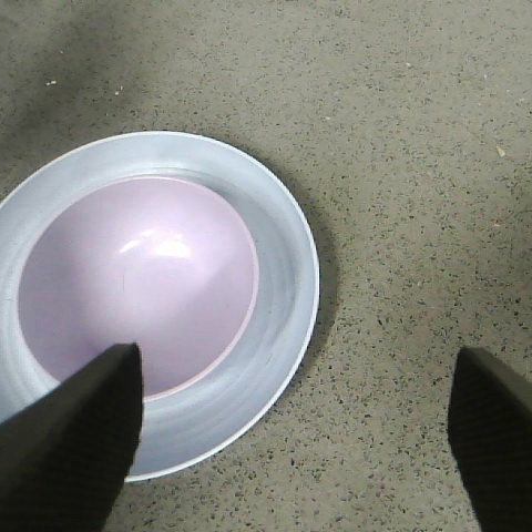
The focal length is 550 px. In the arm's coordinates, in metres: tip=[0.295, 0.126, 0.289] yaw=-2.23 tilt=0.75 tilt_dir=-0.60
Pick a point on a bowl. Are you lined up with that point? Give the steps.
Bowl: at (196, 416)
Where the gripper would land if it went straight down: (317, 433)
Offset right in the image: about -0.069 m
Offset up in the image: about 0.009 m
Image right, in the arm's axes = (cos(yaw), sin(yaw)) = (cos(-2.23), sin(-2.23)) = (-0.612, -0.790)
Image up, in the arm's axes = (-sin(yaw), cos(yaw)) = (0.790, -0.612)
Move = offset right * image right + offset up * image up = -0.069 * (-0.612, -0.790) + 0.009 * (0.790, -0.612) = (0.049, 0.049) m
Target = tip + move = (0.295, 0.126) + (0.049, 0.049) = (0.344, 0.175) m
Length of the move = sqrt(0.049^2 + 0.049^2) = 0.069 m
Lined up (within 0.02 m)? 0.069 >= 0.02, so no
